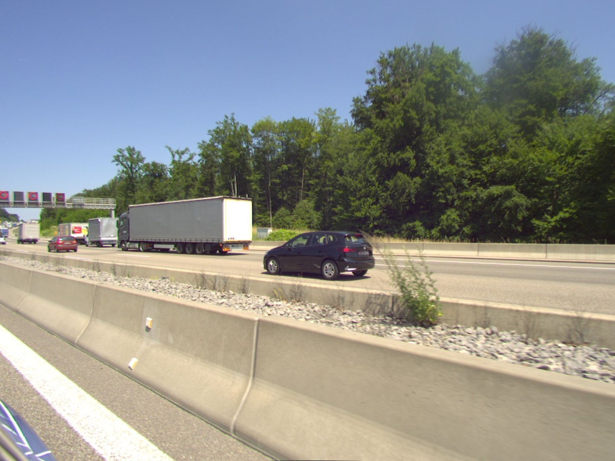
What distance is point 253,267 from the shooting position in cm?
1757

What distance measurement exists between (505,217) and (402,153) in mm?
13243

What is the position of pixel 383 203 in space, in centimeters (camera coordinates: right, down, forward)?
(867, -294, 4327)

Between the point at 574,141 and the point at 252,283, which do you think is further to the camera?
the point at 574,141

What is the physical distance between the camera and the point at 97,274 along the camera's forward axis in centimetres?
960

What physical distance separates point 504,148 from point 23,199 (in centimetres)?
7119

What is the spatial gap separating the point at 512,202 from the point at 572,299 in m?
31.2

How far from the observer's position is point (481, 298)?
8499 mm

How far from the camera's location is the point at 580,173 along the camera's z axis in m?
36.8

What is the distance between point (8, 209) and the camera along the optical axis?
62118mm

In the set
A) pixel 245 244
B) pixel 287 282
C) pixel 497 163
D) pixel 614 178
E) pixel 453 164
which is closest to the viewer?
pixel 287 282

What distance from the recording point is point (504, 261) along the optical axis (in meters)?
19.6

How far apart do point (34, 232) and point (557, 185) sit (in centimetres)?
7296

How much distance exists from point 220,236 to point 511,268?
18.4 metres

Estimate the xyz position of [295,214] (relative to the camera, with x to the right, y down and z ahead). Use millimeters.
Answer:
(-2084, -2672, 65338)

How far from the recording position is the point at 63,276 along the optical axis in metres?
9.18

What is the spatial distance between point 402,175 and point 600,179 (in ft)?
59.3

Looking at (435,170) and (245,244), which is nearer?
(245,244)

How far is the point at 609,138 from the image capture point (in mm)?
32580

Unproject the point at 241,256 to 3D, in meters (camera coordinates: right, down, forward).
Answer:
(-4.63, 1.80, 27.38)

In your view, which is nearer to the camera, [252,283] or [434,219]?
[252,283]

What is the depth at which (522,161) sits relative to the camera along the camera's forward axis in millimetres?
36518

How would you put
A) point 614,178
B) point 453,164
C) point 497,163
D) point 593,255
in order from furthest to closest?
point 453,164
point 497,163
point 614,178
point 593,255
